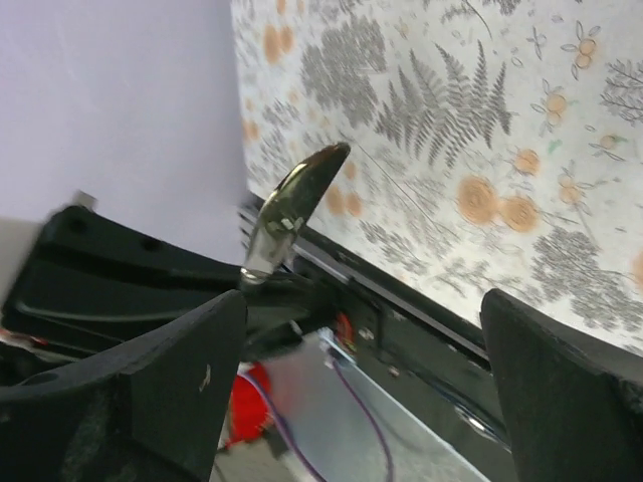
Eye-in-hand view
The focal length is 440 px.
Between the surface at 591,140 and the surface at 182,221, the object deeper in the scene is the surface at 182,221.
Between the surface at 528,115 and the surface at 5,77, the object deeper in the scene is the surface at 5,77.
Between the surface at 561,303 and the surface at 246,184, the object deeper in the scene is the surface at 246,184.
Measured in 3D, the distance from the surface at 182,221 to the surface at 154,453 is 70.2 cm.
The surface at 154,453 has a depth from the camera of 9.0 cm.
